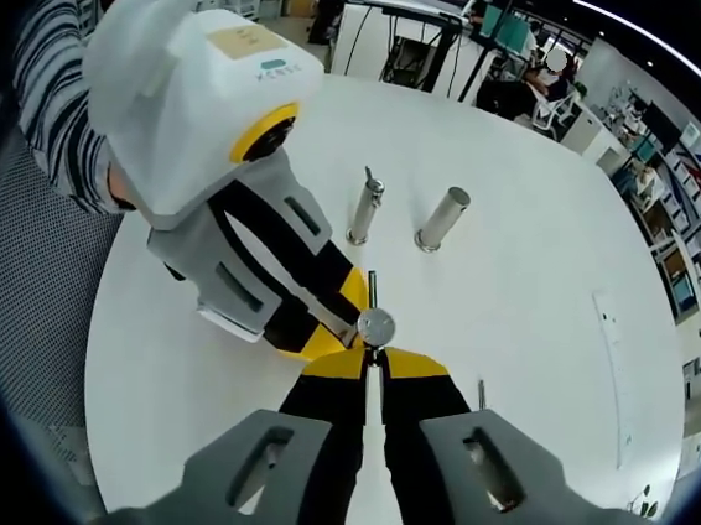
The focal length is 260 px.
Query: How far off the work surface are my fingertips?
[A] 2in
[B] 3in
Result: [A]
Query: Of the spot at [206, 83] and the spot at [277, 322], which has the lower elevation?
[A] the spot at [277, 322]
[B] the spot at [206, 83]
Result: [A]
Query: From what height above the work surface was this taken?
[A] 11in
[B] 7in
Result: [B]
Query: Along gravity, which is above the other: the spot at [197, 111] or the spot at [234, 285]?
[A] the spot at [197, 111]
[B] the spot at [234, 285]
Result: [A]
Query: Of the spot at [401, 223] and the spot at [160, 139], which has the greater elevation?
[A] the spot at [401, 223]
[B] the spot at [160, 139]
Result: [B]
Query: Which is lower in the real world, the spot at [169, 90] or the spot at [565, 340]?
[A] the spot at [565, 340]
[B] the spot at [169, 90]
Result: [A]
